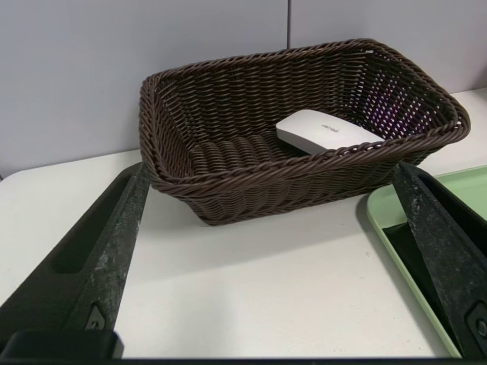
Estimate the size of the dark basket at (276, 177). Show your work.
True span ≈ 29.4 cm
Opposite edges: (142, 157), (450, 95)
Span in the image = √((450 − 142)² + (157 − 95)²) = 314 px
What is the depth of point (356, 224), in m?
0.338
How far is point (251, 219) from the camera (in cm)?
35.4
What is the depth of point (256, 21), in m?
0.369
